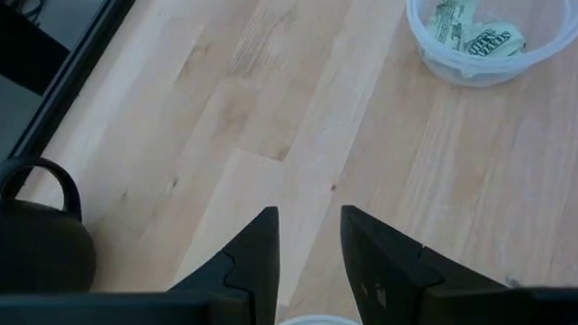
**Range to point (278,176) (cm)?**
About 26.9 centimetres.

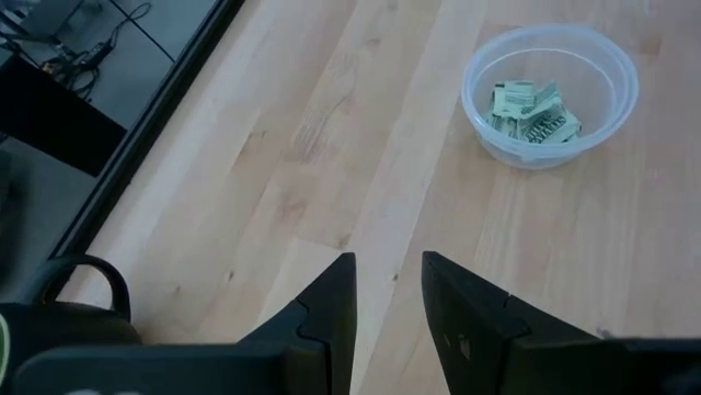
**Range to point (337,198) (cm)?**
About 30.0 centimetres.

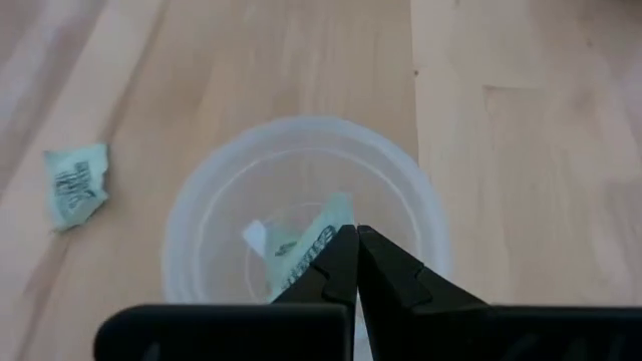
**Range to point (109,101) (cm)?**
About 21.0 centimetres.

